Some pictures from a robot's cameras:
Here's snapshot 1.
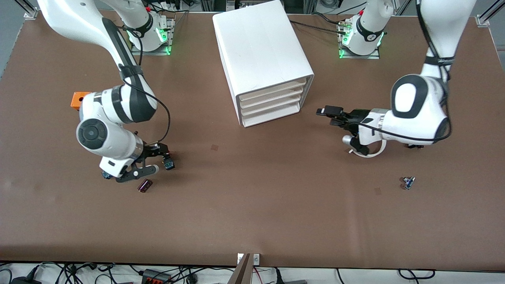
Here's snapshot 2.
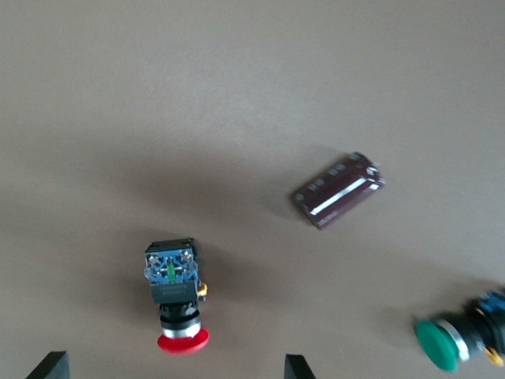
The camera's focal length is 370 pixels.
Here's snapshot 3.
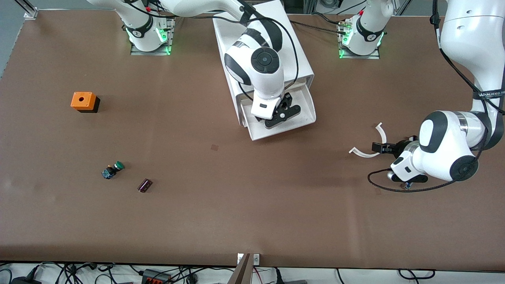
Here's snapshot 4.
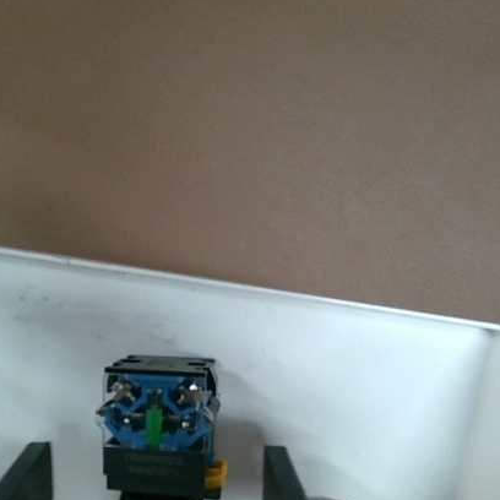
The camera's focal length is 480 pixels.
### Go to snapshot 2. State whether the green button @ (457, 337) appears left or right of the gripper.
Right

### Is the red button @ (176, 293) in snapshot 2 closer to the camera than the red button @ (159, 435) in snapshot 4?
No

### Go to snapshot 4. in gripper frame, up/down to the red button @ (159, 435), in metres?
Up: 0.016 meters

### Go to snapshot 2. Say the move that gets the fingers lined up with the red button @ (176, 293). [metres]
Left: 0.007 meters, up: 0.004 meters

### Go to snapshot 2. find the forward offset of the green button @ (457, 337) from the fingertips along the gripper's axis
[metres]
~0.091 meters

